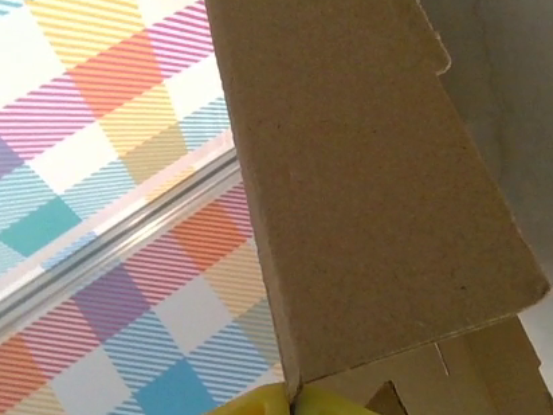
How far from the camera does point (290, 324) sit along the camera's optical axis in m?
0.09

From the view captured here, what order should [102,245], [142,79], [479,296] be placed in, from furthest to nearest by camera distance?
[102,245], [142,79], [479,296]

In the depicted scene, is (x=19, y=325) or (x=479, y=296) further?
(x=19, y=325)

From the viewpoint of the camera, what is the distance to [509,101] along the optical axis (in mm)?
275

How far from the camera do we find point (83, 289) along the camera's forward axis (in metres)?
0.79

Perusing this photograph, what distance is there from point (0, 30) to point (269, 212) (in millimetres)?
423

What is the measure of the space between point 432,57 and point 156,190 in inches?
28.02

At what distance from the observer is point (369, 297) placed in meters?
0.09

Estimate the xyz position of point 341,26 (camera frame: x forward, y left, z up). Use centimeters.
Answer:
(11.9, -1.5, 4.1)

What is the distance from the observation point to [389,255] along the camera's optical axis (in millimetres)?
90

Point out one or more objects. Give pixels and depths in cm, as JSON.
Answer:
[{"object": "raised panel", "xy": [357, 187], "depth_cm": 9.8}]

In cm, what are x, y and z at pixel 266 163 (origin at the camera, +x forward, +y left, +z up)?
(10.6, 0.2, 0.9)

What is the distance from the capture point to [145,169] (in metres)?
0.73

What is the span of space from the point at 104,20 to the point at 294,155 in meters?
0.44

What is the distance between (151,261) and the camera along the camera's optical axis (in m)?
0.81

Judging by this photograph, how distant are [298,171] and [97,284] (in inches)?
29.58

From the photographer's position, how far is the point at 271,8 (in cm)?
12.7

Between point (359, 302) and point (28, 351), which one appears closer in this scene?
point (359, 302)
